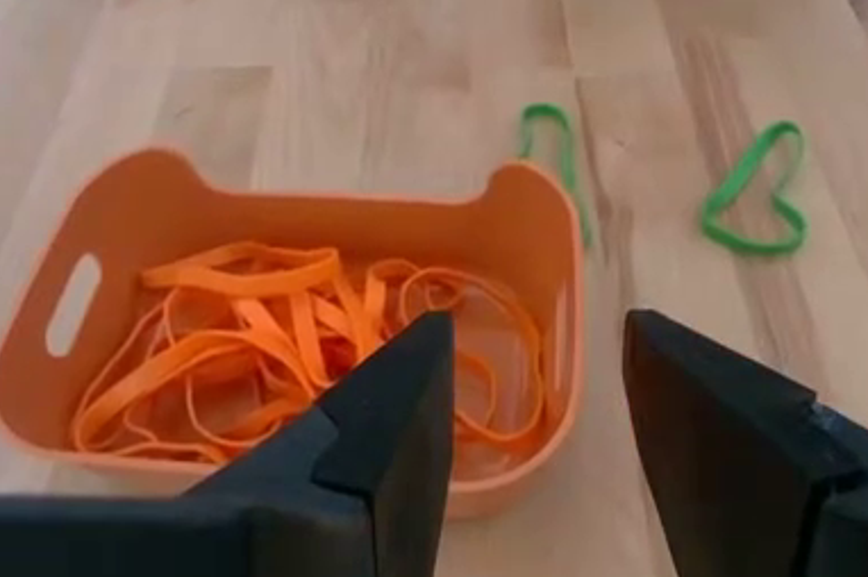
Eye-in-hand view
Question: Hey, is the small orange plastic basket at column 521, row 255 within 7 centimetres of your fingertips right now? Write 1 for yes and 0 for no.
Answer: 0

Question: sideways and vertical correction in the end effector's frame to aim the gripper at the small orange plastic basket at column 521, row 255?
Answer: right 0.6 centimetres and down 3.6 centimetres

